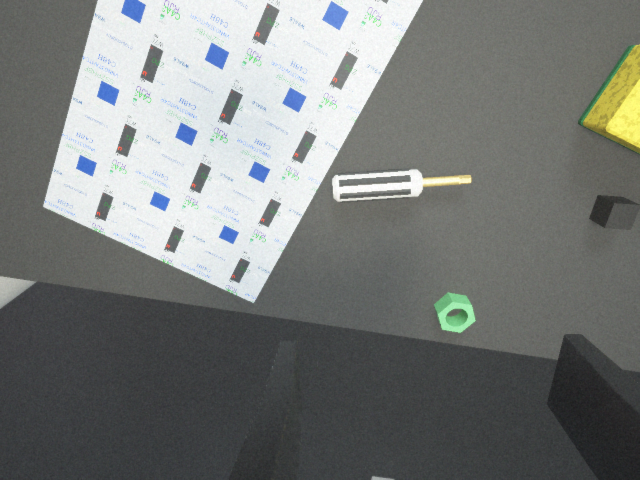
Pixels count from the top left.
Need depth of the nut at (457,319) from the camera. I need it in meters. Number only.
0.390

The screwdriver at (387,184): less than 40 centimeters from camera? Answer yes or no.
Yes.

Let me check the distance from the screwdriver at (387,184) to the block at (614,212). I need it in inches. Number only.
7.4

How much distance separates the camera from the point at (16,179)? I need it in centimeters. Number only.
35.0

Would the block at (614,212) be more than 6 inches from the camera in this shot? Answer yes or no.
Yes.

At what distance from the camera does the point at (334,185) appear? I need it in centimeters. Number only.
32.4

